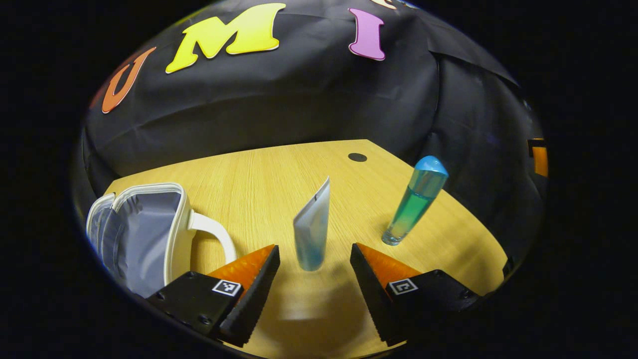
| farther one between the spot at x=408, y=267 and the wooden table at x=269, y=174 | wooden table at x=269, y=174 |
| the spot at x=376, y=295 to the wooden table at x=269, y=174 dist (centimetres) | 32.1 |
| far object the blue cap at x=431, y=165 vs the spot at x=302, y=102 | spot at x=302, y=102 |
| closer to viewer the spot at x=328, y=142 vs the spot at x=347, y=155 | spot at x=347, y=155 |
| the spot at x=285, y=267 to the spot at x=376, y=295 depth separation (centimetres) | 10.0 |
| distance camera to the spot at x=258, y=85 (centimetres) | 32.1 |
